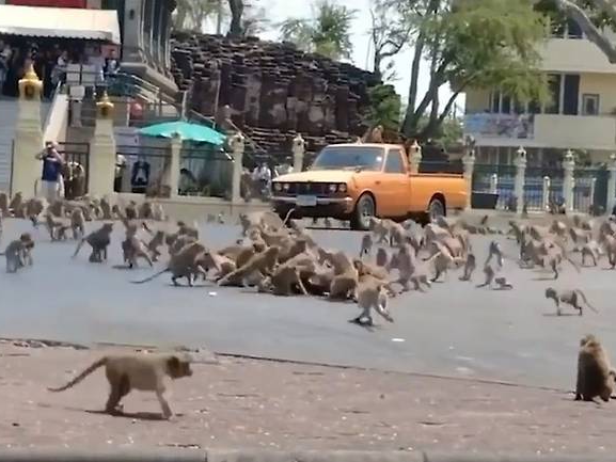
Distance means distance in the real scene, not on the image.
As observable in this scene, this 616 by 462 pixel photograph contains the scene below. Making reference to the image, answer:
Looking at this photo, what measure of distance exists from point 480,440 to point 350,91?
191 ft

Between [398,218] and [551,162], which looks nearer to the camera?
[398,218]

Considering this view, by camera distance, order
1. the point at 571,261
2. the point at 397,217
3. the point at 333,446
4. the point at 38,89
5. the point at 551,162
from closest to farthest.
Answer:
the point at 333,446 → the point at 571,261 → the point at 397,217 → the point at 38,89 → the point at 551,162

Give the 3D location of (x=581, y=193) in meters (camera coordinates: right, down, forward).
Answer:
(7.70, -1.05, 43.56)

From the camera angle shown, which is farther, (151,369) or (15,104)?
(15,104)

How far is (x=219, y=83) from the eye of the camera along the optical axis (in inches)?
2455

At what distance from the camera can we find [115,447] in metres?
7.63

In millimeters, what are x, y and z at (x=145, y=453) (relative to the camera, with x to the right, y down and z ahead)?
(-770, 1059, 7355)

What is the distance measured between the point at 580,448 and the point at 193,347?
166 inches

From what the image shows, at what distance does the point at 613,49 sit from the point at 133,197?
14650 mm

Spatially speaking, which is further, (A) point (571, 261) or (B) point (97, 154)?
(B) point (97, 154)

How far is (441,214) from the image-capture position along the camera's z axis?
3051 cm

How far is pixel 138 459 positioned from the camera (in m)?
7.31

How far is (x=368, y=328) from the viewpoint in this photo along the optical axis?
13.2 metres

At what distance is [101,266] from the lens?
17788 mm

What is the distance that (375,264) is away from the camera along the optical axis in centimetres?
1713

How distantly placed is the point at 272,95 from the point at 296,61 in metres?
3.86

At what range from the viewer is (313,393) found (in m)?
10.1

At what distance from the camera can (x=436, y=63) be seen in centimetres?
6327

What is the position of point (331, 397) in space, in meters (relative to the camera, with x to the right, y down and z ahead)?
(0.15, 1.07, 9.98)

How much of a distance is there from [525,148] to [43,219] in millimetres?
41161

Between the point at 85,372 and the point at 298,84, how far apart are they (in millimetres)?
55321

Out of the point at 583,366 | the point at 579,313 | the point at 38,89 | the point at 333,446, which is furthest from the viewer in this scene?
the point at 38,89
